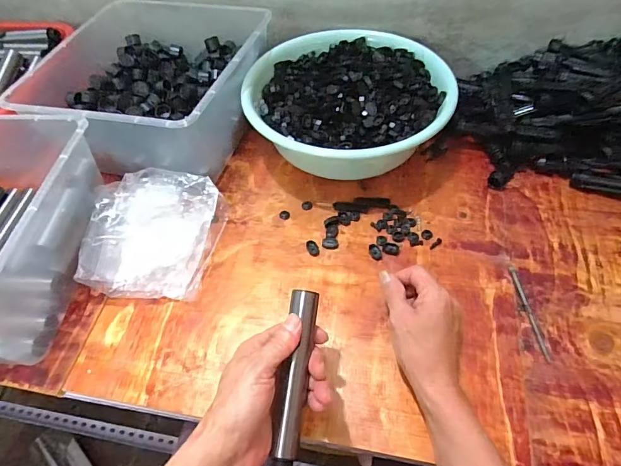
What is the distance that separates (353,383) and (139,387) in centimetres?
24.1

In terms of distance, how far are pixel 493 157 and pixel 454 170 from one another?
0.196ft

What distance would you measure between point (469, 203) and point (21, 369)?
60.9 centimetres

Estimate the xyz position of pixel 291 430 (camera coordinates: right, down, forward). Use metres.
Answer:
(-0.017, 0.171, 0.342)

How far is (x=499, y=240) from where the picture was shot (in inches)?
20.43

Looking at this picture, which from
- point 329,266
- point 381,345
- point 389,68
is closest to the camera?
point 381,345

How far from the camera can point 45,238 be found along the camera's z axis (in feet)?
1.55

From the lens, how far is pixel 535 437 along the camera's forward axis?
15.46 inches

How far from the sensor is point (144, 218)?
1.737 ft

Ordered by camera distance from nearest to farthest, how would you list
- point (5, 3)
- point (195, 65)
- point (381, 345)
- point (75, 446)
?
point (381, 345)
point (195, 65)
point (5, 3)
point (75, 446)

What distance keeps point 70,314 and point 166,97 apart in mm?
369

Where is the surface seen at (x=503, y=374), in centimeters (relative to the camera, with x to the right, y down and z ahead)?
(20.7, 15.2, 42.5)

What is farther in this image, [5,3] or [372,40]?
[5,3]

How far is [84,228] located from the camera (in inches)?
20.35

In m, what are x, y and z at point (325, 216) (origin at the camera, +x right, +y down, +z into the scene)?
(0.021, -0.024, 0.557)

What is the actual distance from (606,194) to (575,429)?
1.044ft

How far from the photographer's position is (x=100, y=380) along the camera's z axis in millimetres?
456

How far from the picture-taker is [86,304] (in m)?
0.51

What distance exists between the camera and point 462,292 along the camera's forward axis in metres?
0.48

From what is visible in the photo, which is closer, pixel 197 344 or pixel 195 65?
pixel 197 344

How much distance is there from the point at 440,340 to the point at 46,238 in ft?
1.51

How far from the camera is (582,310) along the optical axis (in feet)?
1.49
